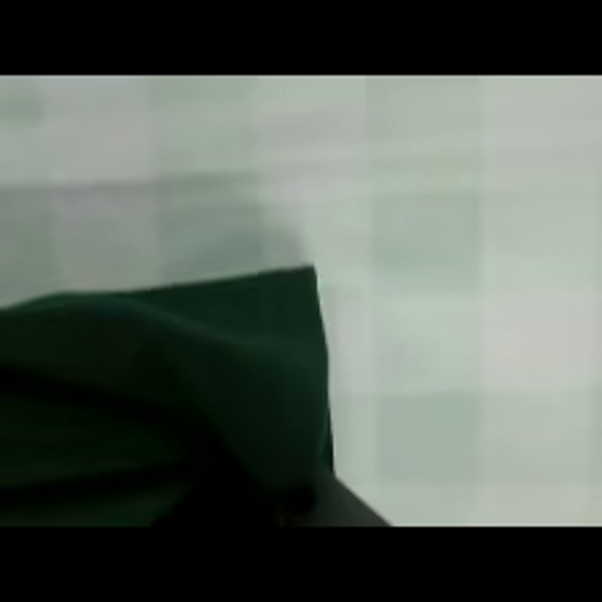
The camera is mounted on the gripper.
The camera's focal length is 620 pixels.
Measured from the camera, the point at x=232, y=286 is 9.4 in away.
The scene depth at the point at x=374, y=162 is 9.0 in.
From the point at x=503, y=485 to the point at x=326, y=283 it is 4.3 in.
The vector from the point at x=232, y=286 to the point at x=380, y=111 has a length of 3.3 in.
Straight-line distance, the point at x=374, y=162 to the point at x=194, y=186: 2.7 in.
In camera coordinates, the point at x=194, y=186 has a depth of 9.3 in.
